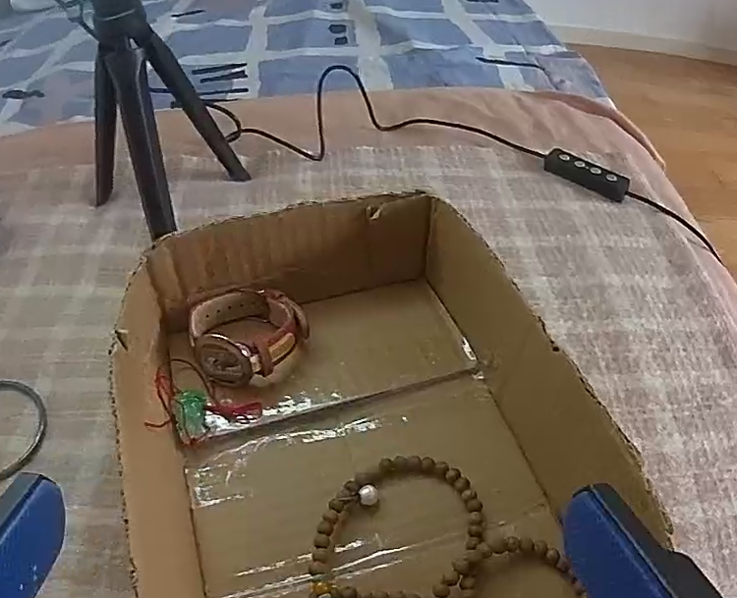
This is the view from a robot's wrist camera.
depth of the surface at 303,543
24.1 cm
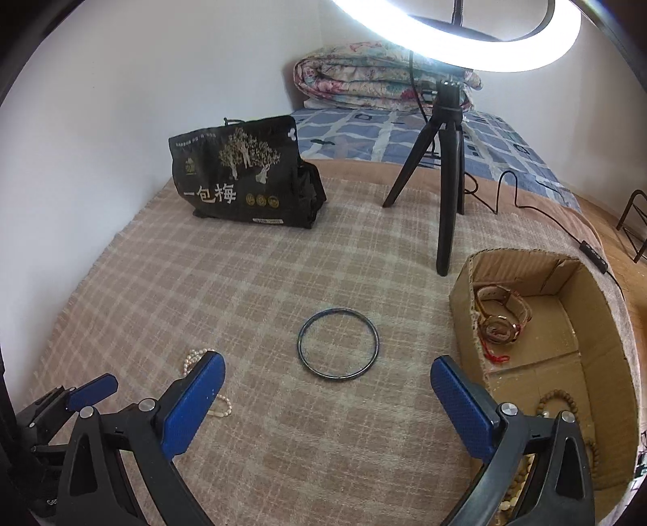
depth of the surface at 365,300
23.7 cm
